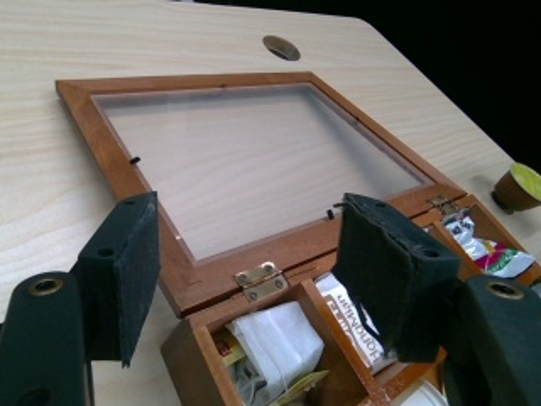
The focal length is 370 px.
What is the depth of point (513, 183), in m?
0.373
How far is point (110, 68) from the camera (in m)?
0.307
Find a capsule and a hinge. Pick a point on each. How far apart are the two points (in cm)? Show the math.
Capsule: at (524, 186), depth ≈ 36.8 cm
Hinge: at (261, 278), depth ≈ 17.5 cm
Offset across the image ≈ 29.3 cm
Depth offset = 36.8 − 17.5 = 19.3 cm
Total distance = √(offset across the image² + depth offset²) = √(29.3² + 19.3²) = 35.1 cm
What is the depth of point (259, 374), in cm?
15.3
